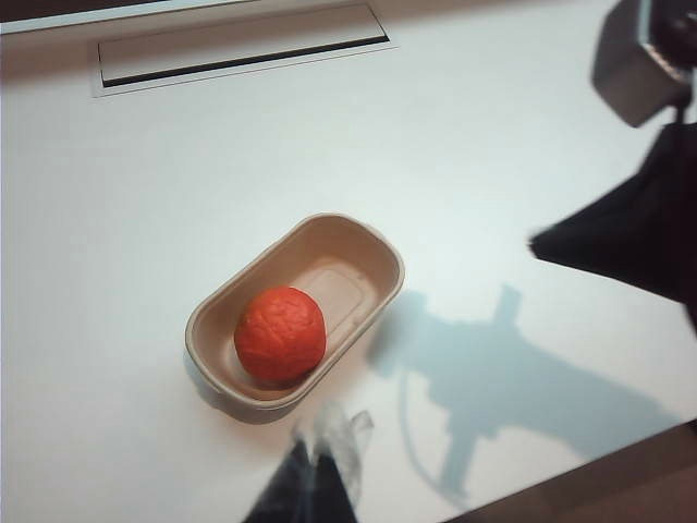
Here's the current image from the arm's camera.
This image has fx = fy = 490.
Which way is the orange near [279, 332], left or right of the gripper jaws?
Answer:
left
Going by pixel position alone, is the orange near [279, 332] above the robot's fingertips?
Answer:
yes
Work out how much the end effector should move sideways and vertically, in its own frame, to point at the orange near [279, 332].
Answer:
left: 51 mm, then down: 142 mm
